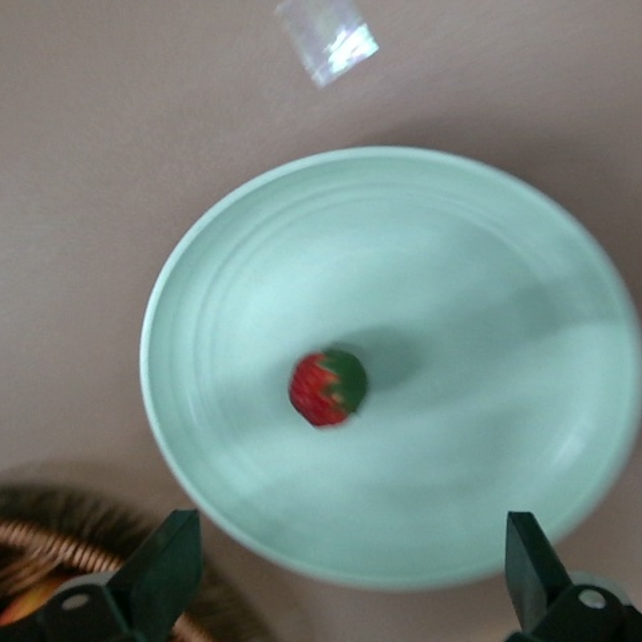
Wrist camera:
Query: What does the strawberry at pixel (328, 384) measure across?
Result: Around 31 millimeters
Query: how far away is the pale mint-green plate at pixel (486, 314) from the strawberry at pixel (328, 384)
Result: Around 70 millimeters
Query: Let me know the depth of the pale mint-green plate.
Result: Around 213 millimeters
